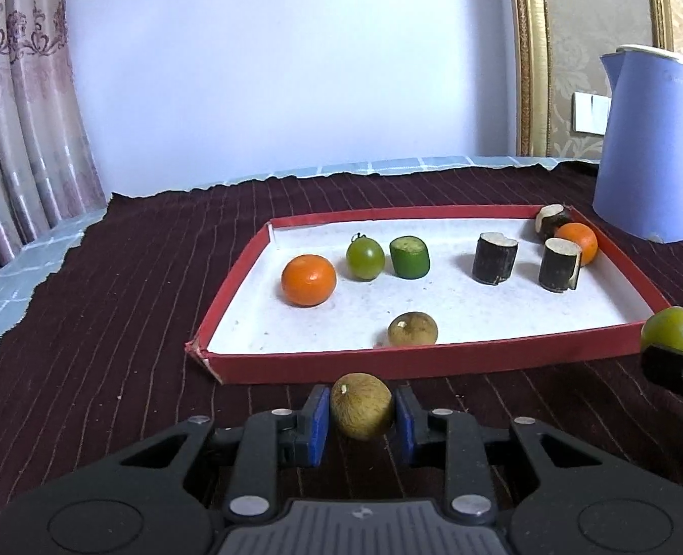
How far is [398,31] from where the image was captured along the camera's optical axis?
0.721 metres

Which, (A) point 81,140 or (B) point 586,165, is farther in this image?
(A) point 81,140

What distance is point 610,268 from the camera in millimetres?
265

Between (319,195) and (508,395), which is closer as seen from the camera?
(508,395)

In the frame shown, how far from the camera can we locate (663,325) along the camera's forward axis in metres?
0.127

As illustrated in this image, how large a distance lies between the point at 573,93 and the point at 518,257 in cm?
58.6

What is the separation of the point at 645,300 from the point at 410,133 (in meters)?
0.731

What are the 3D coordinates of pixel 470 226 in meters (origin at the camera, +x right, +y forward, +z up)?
(0.126, 0.354, 0.051)

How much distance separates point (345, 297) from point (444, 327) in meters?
0.084

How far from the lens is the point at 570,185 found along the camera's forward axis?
0.480m

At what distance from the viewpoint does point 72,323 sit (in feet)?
1.046

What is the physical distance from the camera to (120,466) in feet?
0.210

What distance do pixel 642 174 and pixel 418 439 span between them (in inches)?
16.50

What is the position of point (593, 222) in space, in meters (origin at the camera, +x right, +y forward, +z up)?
(0.299, 0.378, 0.071)

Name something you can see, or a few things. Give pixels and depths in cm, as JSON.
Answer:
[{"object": "red tray", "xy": [415, 360], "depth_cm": 20.5}, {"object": "dark striped cloth", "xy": [111, 321], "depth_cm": 31.1}, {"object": "brown longan", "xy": [362, 406], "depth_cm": 13.1}, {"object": "green tomato", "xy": [365, 258], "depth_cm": 30.5}]

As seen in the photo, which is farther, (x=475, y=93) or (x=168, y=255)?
(x=475, y=93)

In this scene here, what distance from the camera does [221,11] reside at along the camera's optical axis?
0.737 metres

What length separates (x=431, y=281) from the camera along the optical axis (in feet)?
0.994
